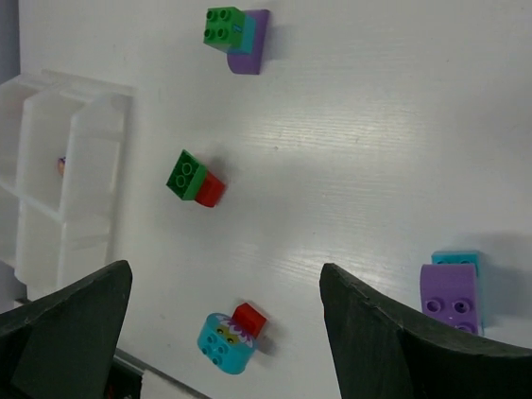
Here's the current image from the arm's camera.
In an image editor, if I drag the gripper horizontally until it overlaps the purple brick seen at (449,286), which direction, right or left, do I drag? right
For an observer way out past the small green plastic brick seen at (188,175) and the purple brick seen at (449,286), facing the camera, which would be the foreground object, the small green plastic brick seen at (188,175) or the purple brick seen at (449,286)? the small green plastic brick
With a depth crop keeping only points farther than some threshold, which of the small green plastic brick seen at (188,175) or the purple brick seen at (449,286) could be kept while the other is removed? the small green plastic brick
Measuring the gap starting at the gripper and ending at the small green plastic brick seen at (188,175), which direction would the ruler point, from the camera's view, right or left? left
